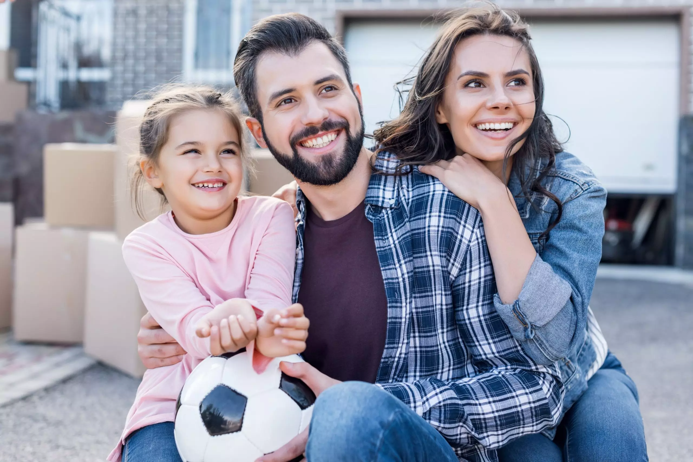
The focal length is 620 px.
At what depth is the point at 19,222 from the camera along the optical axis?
689 centimetres

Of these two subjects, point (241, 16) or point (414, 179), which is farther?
point (241, 16)

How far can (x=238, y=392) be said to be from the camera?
1540 millimetres

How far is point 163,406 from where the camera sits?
6.19 ft

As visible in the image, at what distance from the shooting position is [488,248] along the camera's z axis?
1.78 metres

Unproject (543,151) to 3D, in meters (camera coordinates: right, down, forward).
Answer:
(0.65, -0.26, 2.04)

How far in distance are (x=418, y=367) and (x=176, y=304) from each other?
0.74m

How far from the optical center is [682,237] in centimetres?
714

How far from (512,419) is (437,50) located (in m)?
1.20

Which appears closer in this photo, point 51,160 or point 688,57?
point 51,160

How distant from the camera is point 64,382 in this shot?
3658mm

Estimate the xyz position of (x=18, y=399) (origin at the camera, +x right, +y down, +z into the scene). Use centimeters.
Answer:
(-179, 92, 337)

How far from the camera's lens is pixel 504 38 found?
78.2 inches

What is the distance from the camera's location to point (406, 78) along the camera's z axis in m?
2.34

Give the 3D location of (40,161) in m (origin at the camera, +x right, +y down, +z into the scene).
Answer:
(-3.33, -0.76, 6.71)

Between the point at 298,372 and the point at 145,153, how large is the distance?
1.00 meters

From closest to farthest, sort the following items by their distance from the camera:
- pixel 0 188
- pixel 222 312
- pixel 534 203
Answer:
pixel 222 312
pixel 534 203
pixel 0 188

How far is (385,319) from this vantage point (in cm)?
189

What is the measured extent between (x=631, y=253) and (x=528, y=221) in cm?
651

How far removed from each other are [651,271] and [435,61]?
6.17 metres

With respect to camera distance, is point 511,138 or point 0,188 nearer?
point 511,138

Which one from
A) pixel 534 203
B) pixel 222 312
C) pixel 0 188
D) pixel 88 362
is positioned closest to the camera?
pixel 222 312

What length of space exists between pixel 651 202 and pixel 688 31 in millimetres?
2045
